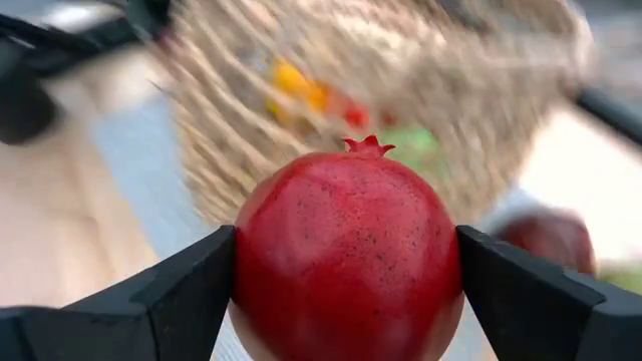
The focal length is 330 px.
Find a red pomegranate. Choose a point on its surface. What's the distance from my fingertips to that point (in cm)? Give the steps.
Where the fingertips would meet: pixel (350, 238), depth ≈ 10.9 cm
Red pomegranate: pixel (347, 255), depth ≈ 8.2 cm
Ahead = object depth - fingertip depth = 8.2 - 10.9 = -2.7 cm
Right of the fingertips ≈ -0.3 cm
Down from the fingertips ≈ 0.0 cm
Total distance = √(ahead² + right² + down²) = √((-2.7)² + (-0.3)² + 0.0²) = 2.7 cm
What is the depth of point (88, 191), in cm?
37.7
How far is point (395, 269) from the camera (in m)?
0.082
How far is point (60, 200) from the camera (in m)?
0.372
